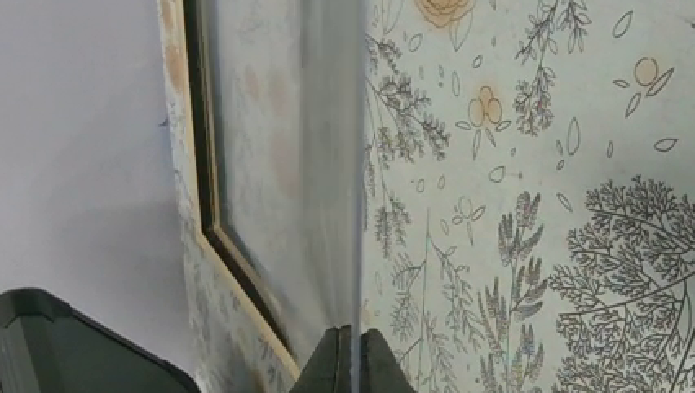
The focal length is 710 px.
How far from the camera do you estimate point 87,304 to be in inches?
25.78

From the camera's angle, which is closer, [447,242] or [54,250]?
[447,242]

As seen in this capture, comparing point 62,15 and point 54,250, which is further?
point 54,250

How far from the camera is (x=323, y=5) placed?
0.33 m

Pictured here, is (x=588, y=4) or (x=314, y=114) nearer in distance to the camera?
(x=588, y=4)

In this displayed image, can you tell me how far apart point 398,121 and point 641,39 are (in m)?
0.12

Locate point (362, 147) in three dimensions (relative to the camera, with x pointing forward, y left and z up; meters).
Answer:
(0.322, -0.007, 0.022)

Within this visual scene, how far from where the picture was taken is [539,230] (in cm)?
23.0

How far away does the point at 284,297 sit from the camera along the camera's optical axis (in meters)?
0.45

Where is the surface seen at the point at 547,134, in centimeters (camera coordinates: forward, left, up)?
(21.9, -6.2, 1.9)

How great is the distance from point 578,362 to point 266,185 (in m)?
0.25

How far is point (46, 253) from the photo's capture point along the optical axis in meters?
0.61

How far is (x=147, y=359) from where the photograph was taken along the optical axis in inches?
23.25

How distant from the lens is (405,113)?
11.25 inches

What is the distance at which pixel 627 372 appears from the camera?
208 millimetres

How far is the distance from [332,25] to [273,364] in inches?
10.85

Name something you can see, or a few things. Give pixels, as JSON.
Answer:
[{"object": "thin clear sheet", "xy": [312, 154]}]

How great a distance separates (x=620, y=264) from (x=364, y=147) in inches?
5.68
